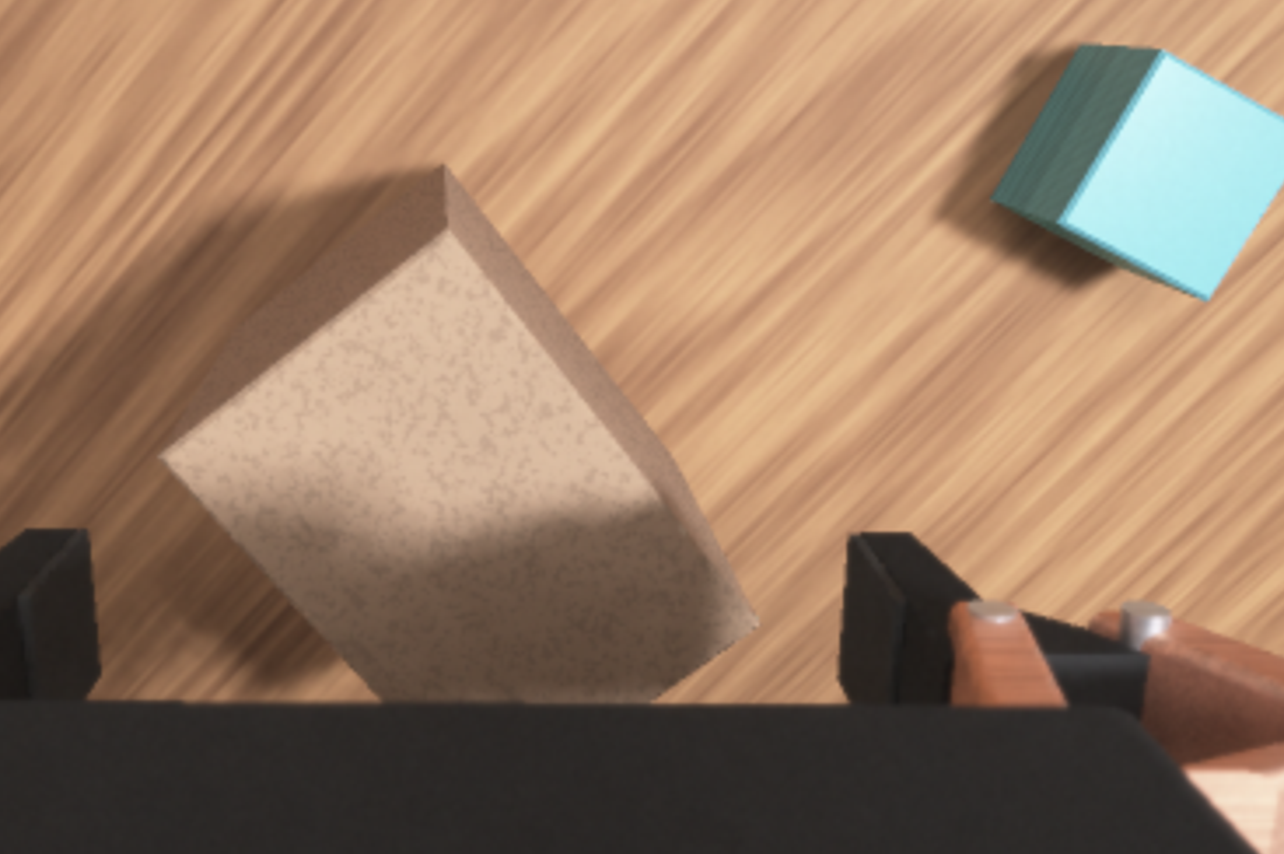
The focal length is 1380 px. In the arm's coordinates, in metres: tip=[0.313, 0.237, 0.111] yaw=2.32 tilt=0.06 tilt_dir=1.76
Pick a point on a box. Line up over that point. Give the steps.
Box: pixel (456, 477)
Going straight down, the gripper lands at: (464, 520)
Error right in the image: about -0.001 m
Error up in the image: about 0.006 m
Image right, in the arm's axes = (cos(yaw), sin(yaw)) = (cos(2.32), sin(2.32)) = (-0.681, 0.732)
Image up, in the arm's axes = (-sin(yaw), cos(yaw)) = (-0.732, -0.681)
Move = error right * image right + error up * image up = -0.001 * (-0.681, 0.732) + 0.006 * (-0.732, -0.681) = (-0.004, -0.005) m
Target = tip + move = (0.313, 0.237) + (-0.004, -0.005) = (0.309, 0.232) m
Distance to move = sqrt((-0.004)^2 + (-0.005)^2) = 0.006 m
Lined up before the move (within 0.02 m)? 0.006 < 0.02, so yes
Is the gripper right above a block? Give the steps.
Block: pixel (1152, 166)
Going straight down, the gripper lands at: (464, 520)
Error right in the image: about 0.119 m
Error up in the image: about 0.044 m
Image right, in the arm's axes = (cos(yaw), sin(yaw)) = (cos(2.32), sin(2.32)) = (-0.681, 0.732)
Image up, in the arm's axes = (-sin(yaw), cos(yaw)) = (-0.732, -0.681)
Move = error right * image right + error up * image up = 0.119 * (-0.681, 0.732) + 0.044 * (-0.732, -0.681) = (-0.113, 0.057) m
Target = tip + move = (0.313, 0.237) + (-0.113, 0.057) = (0.200, 0.294) m
Distance to move = sqrt((-0.113)^2 + 0.057^2) = 0.127 m
Lined up (within 0.02 m)? 0.127 >= 0.02, so no
